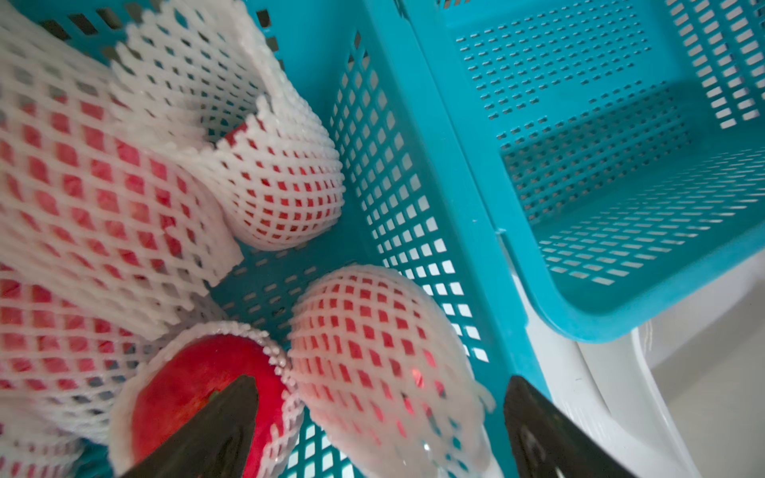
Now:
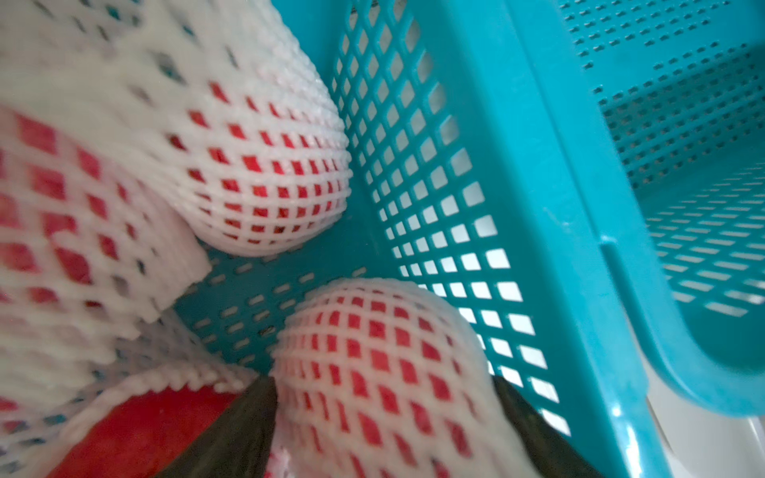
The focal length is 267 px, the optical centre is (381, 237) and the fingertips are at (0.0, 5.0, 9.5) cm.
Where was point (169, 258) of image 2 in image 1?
[222, 246]
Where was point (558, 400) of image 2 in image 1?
[479, 337]
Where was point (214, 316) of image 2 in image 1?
[238, 300]
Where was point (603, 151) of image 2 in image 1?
[499, 176]
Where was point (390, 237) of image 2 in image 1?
[375, 237]
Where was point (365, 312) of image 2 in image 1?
[358, 284]
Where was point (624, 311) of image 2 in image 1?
[516, 276]
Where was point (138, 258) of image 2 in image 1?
[206, 244]
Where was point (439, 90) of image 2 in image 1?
[400, 136]
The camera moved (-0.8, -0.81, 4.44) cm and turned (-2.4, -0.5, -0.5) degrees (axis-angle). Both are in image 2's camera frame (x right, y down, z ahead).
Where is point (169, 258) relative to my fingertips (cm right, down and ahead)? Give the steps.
In image 1: (222, 246)
Lens distortion: small
Without the rotation = (222, 246) rotated by (2.4, 0.5, 0.5) degrees = (225, 233)
Shift in x = 225 − 169 = 56 px
Pixels from centre = 225 − 381 = -156 px
Depth = (focal length × move right − pixels from centre × move ahead) ÷ shift = (267 × (-0.8) − (-156) × 4.44) ÷ 56 = (-213.6 − (-692.64)) ÷ 56 = 479.04 ÷ 56 = 8.6 cm
Right of the camera = (x − centre x) × depth ÷ focal length = (169 − 381) × 8.6 ÷ 267 = -6.8 cm
Down from the camera = (y − centre y) × depth ÷ focal length = (258 − 237) × 8.6 ÷ 267 = 0.7 cm
Offset = (right, down, depth) − fingertips = (-6.8, 0.7, 8.6) − (0.0, 5.0, 9.5) = (-6.8, -4.3, -0.9) cm
Between the fingers? no
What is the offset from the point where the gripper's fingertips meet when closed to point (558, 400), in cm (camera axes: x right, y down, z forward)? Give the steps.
In image 1: (479, 337)
Lens distortion: small
Without the rotation = (479, 337) rotated by (2.4, 0.5, 0.5) degrees = (479, 326)
Shift in x = 479 − 558 = -79 px
Pixels from centre = 479 − 381 = 98 px
Depth = (focal length × move right − pixels from centre × move ahead) ÷ shift = (267 × (-0.8) − 98 × 4.44) ÷ (-79) = (-213.6 − 435.12) ÷ (-79) = -648.72 ÷ (-79) = 8.2 cm
Right of the camera ≈ 5.5 cm
Down from the camera ≈ 4.7 cm
Offset = (right, down, depth) − fingertips = (5.5, 4.7, 8.2) − (0.0, 5.0, 9.5) = (5.5, -0.3, -1.3) cm
Between the fingers? no
